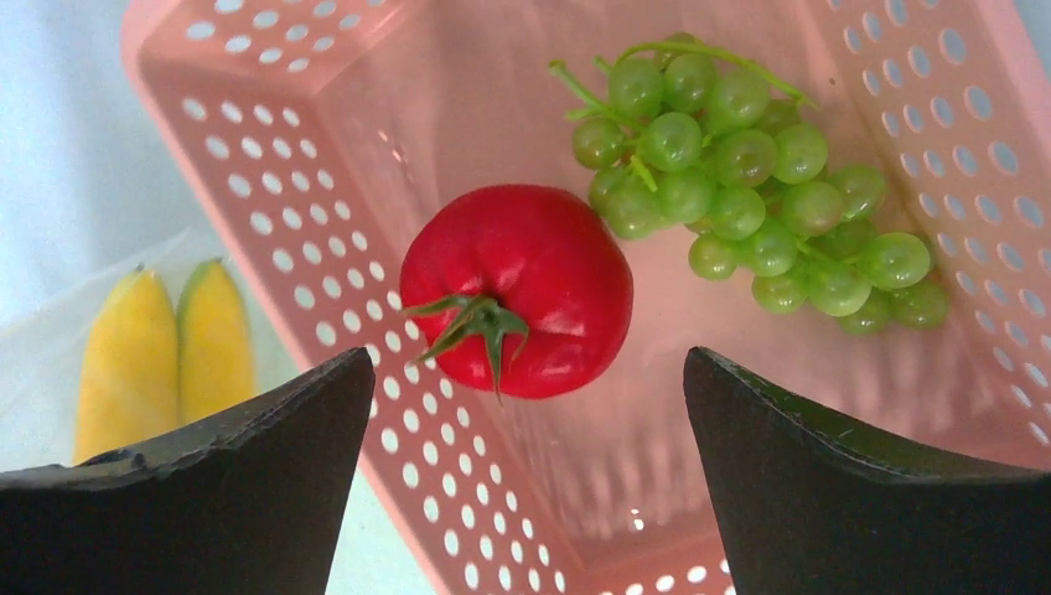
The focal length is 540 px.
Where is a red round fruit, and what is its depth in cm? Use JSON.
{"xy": [514, 286], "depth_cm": 16.8}
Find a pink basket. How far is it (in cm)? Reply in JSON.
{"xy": [285, 223], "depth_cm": 19.6}
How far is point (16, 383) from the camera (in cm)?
33.9
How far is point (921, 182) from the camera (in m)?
0.17
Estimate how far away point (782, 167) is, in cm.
17.1
